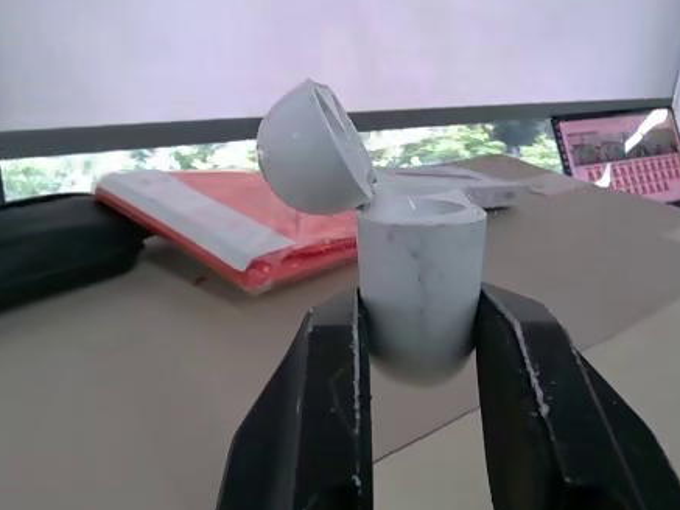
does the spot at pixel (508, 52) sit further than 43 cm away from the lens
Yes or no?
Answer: yes
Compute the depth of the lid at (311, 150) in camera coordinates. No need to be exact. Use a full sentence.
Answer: From the viewpoint of this photo, the lid at (311, 150) is 9 cm away.
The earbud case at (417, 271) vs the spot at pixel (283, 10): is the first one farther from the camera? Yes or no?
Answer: no
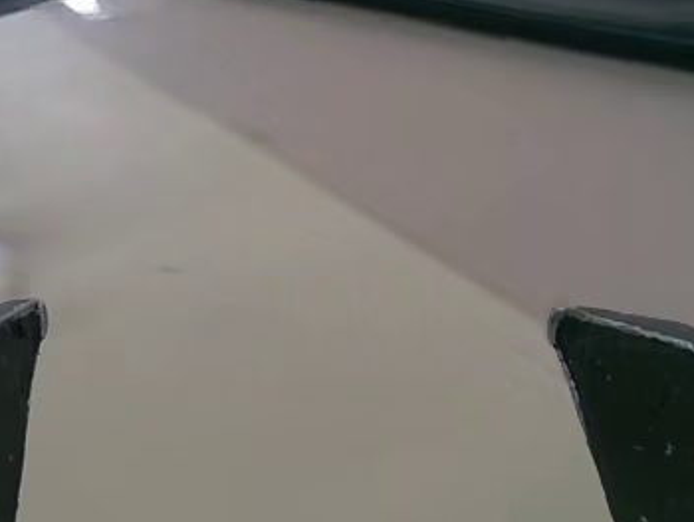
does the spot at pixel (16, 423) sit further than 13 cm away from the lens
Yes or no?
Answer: no
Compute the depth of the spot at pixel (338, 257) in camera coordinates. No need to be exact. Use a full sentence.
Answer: From the viewpoint of this photo, the spot at pixel (338, 257) is 34 cm away.
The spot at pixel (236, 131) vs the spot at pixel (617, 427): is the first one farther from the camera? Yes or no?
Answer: yes
